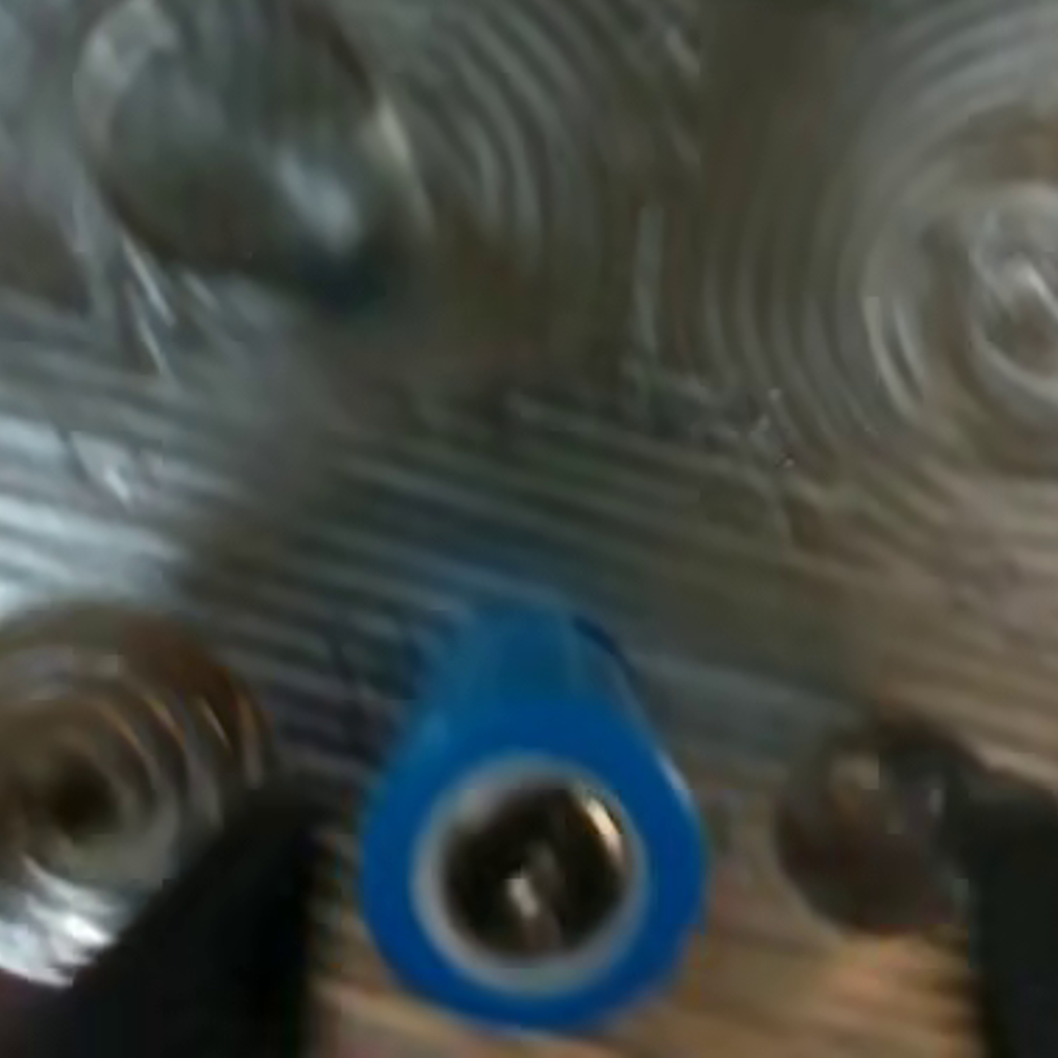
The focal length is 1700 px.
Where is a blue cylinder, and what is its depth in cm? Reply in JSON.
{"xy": [530, 849], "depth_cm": 9.2}
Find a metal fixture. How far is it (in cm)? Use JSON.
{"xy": [12, 771], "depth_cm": 13.4}
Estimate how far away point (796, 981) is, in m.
0.135
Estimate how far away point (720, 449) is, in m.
0.135
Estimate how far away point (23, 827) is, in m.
0.134
